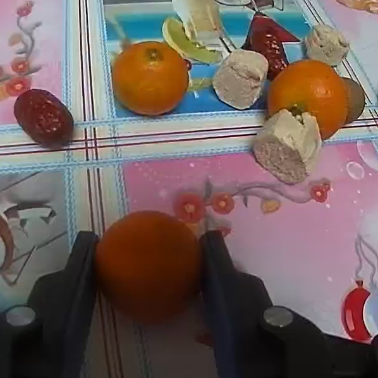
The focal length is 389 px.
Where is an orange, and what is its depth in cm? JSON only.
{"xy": [149, 266], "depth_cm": 9.8}
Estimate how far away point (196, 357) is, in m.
0.110
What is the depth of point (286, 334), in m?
0.070
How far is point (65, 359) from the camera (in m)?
0.066
